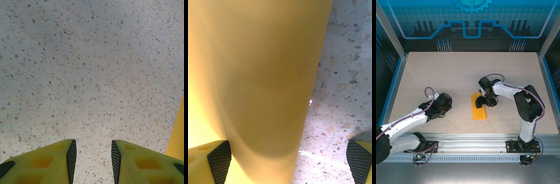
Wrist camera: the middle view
The left-right offset of the paper near x=250, y=72 with respect to the end effector is two centimetres to the left.
The gripper, to aim squarely at the paper near x=250, y=72, must move in the image up.
